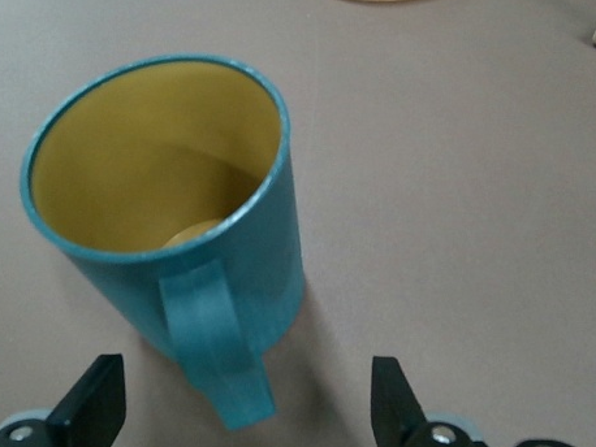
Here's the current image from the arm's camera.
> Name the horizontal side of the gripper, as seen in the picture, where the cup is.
left
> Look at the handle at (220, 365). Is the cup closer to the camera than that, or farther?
farther
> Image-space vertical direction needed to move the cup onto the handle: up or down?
down
